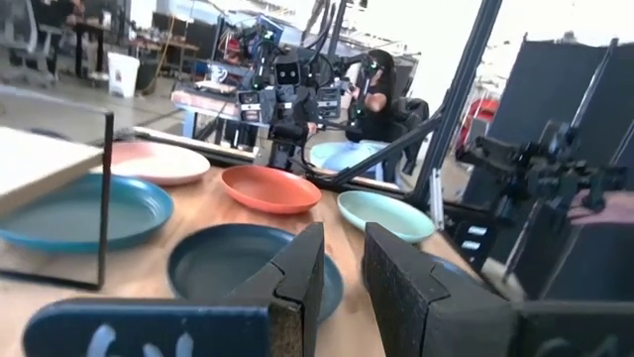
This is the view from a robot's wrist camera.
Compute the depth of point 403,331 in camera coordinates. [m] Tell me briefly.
The camera is separated from point 403,331 by 0.071 m.
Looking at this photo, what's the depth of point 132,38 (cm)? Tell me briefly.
Relative to the camera, point 132,38 sits at a depth of 459.7 cm.
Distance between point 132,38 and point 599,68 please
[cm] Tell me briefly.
As the crow flies, point 132,38 to point 599,68 is 535.6 cm.
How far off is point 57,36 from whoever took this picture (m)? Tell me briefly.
In camera coordinates, point 57,36 has a depth of 4.297 m.
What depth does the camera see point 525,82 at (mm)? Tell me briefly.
The camera is separated from point 525,82 by 2271 mm.
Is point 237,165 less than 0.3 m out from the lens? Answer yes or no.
no
